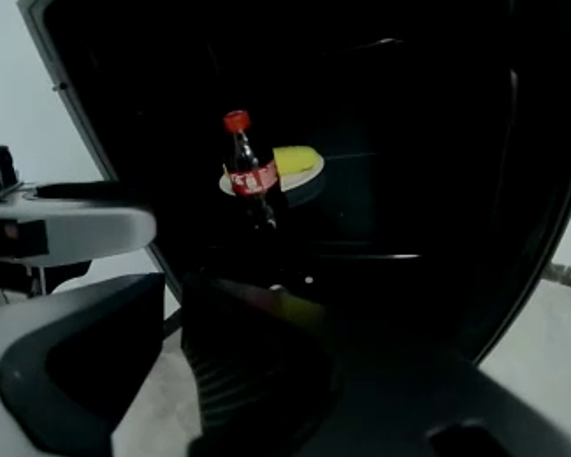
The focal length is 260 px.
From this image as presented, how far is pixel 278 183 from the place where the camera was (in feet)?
1.098

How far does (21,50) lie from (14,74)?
0.063 metres

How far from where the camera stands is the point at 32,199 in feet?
0.341

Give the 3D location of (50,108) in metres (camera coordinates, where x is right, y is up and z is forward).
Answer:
(-0.533, 0.257, 0.404)

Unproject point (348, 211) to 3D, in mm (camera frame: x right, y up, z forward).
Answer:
(89, 22, 400)

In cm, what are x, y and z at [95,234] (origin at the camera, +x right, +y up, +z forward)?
(-8.8, -0.8, 10.7)

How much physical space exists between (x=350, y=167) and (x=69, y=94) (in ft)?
1.405

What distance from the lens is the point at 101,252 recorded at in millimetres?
112

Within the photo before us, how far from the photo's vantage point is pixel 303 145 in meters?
0.481

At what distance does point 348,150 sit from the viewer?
1.522 ft

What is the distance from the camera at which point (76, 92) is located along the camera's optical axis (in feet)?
0.601

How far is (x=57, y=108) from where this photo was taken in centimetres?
41.7

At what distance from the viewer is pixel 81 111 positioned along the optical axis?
197 millimetres

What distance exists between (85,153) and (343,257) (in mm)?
622

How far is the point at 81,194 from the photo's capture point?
134 mm
